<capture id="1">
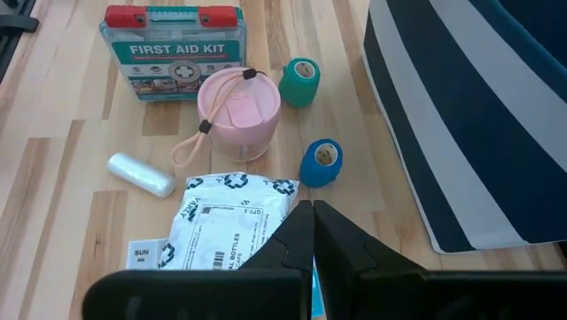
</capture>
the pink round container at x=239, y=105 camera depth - 30.5 cm
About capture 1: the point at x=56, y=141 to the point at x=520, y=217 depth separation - 15.5 cm
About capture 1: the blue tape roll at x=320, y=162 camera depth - 34.5 cm
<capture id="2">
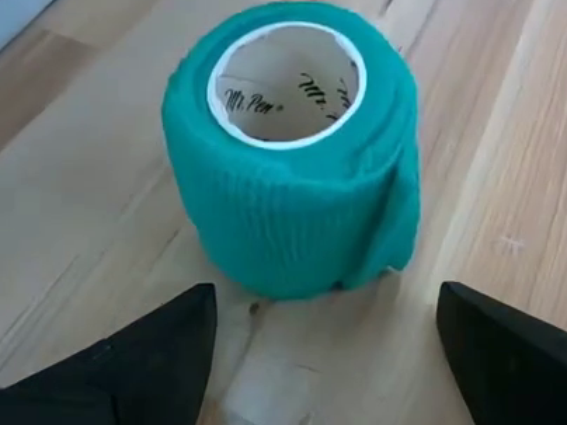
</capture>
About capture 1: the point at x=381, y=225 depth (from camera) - 36.1 cm
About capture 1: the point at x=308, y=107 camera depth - 42.8 cm
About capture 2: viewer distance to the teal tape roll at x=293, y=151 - 7.2 cm
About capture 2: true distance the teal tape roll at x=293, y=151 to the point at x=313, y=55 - 2.5 cm
